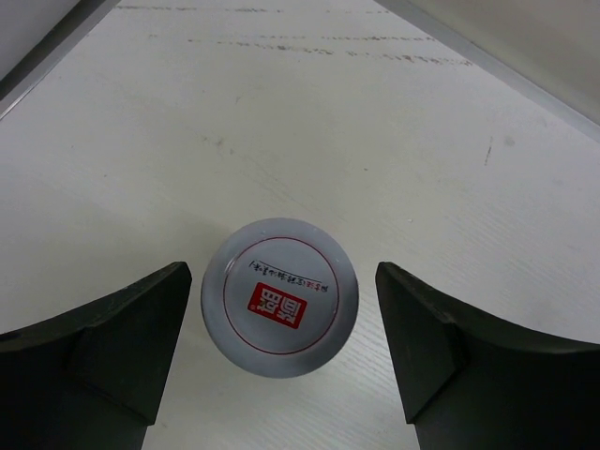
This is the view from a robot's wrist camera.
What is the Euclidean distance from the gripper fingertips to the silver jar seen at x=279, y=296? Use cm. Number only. 1.3
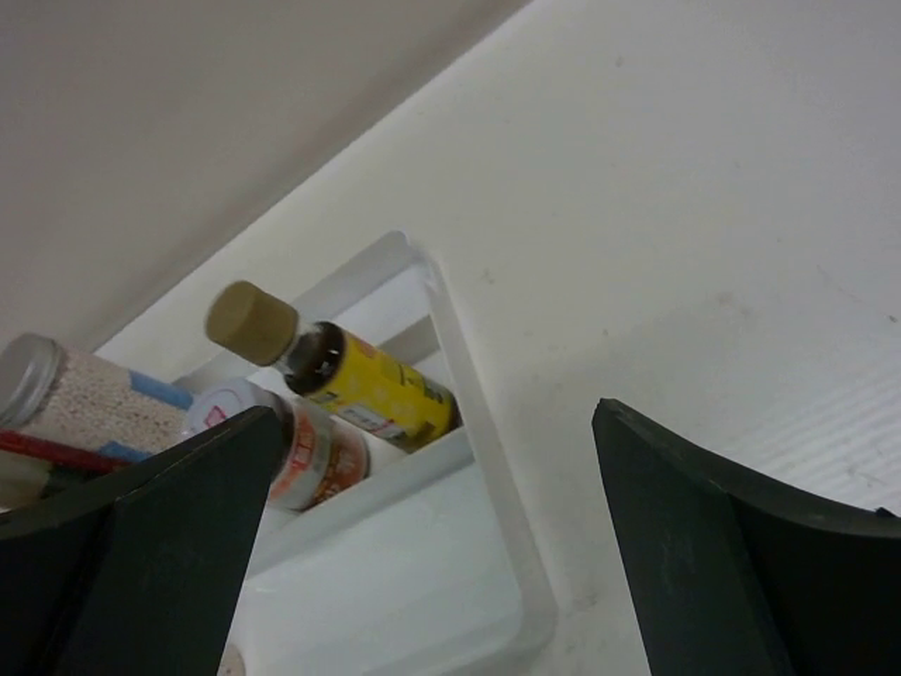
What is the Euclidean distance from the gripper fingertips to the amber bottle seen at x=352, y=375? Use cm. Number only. 11.2
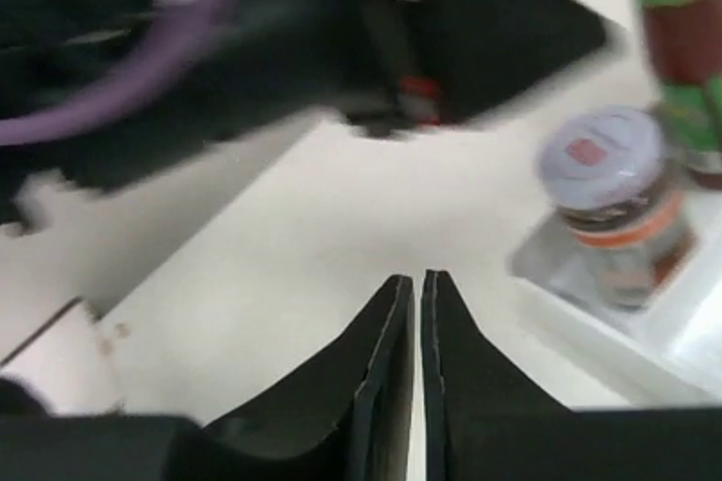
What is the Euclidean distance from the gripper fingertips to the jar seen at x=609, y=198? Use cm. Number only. 19.3
